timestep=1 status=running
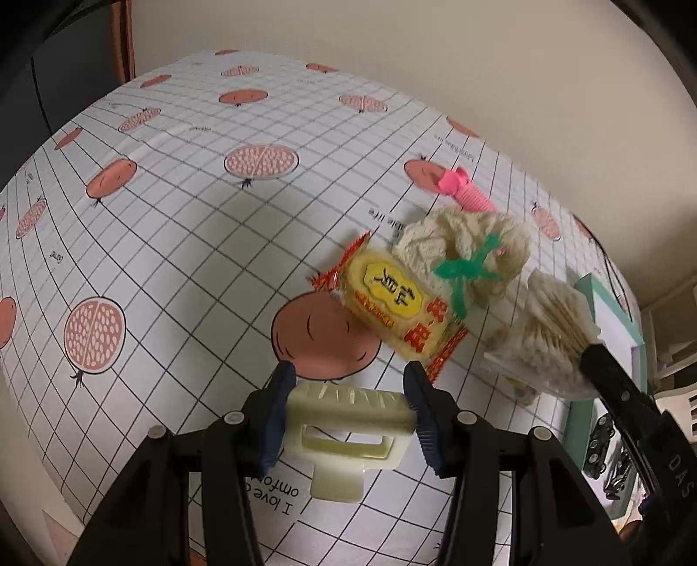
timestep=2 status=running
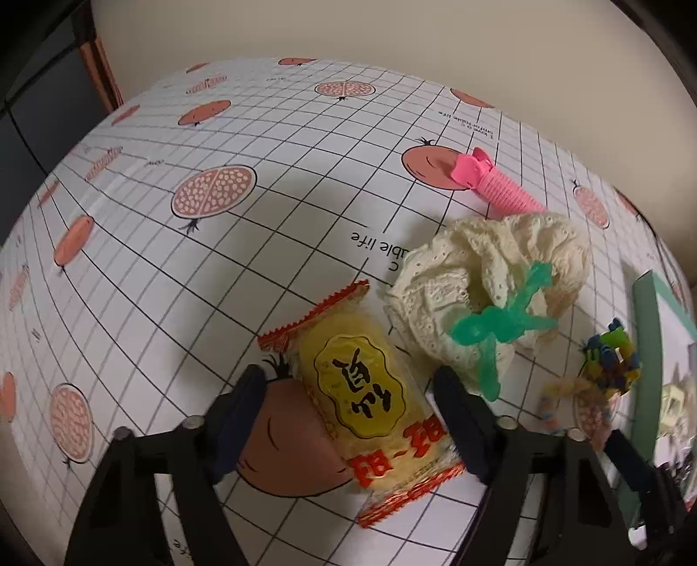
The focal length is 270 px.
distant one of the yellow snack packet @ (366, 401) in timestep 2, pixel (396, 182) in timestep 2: pixel (396, 182) in timestep 2
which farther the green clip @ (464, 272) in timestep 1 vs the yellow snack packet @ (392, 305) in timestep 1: green clip
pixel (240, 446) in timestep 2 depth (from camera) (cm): 7.8
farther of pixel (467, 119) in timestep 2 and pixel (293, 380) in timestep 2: pixel (467, 119) in timestep 2
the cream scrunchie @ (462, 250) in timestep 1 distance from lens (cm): 19.1
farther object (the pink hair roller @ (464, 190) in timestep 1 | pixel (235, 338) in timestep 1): pink hair roller @ (464, 190) in timestep 1
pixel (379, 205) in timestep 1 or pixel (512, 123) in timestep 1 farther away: pixel (512, 123) in timestep 1
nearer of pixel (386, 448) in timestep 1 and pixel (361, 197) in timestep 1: pixel (386, 448) in timestep 1
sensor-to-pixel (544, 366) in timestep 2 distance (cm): 12.6
